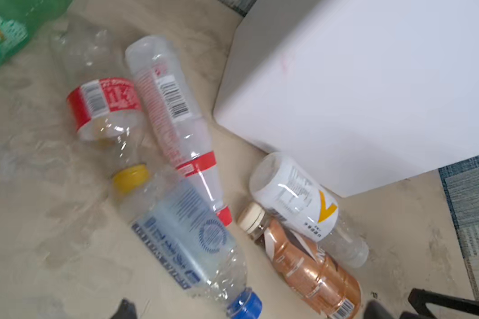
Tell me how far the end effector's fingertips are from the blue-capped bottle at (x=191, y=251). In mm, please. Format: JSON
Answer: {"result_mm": 175}
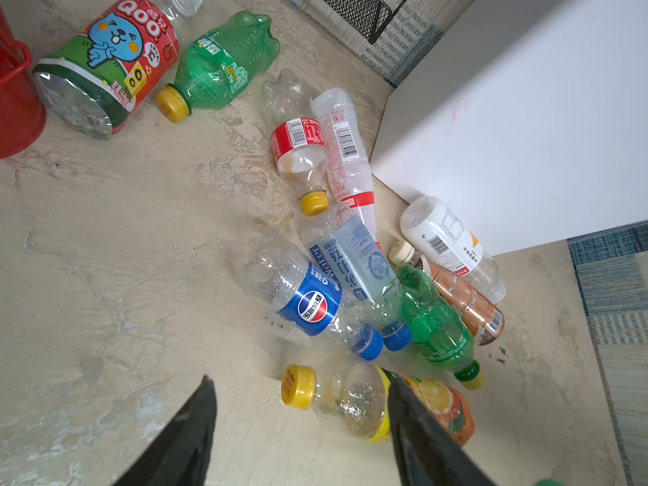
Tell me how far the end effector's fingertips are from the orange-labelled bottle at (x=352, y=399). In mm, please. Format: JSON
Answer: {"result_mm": 171}
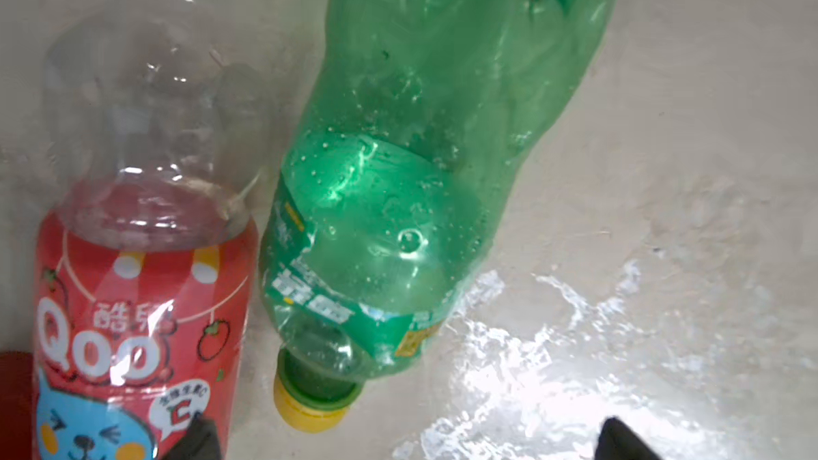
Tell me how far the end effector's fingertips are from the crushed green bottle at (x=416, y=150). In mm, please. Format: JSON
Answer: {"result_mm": 57}
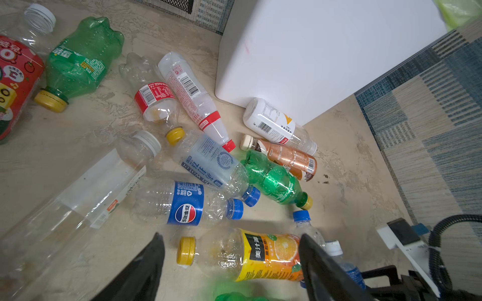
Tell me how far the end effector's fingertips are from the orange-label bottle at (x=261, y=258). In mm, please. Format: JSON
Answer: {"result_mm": 169}
